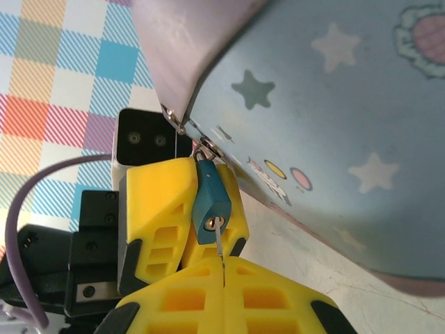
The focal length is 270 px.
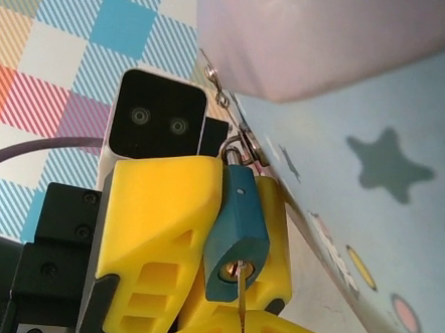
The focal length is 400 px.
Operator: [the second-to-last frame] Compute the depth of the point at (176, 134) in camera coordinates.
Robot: Close to 204 mm.
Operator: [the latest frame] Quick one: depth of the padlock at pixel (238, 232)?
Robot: 86 mm.
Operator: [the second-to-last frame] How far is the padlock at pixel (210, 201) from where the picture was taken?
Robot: Around 106 mm.
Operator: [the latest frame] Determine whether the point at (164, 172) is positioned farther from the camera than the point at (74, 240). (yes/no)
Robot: no
